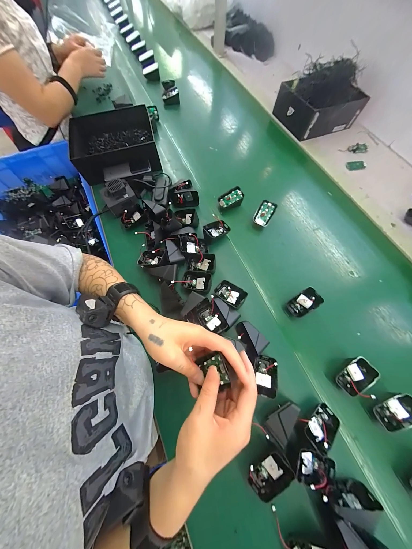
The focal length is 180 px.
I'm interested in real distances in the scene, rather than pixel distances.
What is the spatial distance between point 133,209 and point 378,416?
68.5cm

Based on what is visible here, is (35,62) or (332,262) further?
(35,62)

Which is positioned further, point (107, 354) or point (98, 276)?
point (98, 276)

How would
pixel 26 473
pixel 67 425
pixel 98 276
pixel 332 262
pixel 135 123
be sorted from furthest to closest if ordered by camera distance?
pixel 135 123 > pixel 332 262 > pixel 98 276 > pixel 67 425 > pixel 26 473

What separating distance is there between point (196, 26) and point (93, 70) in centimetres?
86.2

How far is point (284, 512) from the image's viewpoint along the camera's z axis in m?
0.283

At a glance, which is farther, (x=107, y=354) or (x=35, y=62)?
(x=35, y=62)

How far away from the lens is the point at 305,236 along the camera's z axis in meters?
0.487

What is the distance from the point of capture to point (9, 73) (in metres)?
0.541

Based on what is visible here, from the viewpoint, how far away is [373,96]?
2.070 ft

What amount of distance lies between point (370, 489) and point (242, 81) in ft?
4.794

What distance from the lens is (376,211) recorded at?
0.515 metres

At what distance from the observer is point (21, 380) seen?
0.151m

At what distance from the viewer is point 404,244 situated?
488 millimetres

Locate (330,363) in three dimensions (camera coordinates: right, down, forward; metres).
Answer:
(0.266, 0.191, 0.379)

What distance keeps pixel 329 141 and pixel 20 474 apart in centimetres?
100.0

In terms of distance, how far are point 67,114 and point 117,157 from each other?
1.224 feet

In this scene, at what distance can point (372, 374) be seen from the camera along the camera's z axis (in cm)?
33.1

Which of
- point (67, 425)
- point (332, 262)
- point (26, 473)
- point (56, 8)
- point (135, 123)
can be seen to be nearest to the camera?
point (26, 473)

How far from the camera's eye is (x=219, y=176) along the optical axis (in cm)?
131.1

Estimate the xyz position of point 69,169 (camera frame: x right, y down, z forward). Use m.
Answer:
(-0.578, -0.443, 0.753)

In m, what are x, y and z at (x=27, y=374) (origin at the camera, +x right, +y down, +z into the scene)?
(-0.157, 0.088, 0.156)

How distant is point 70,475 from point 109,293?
0.660ft
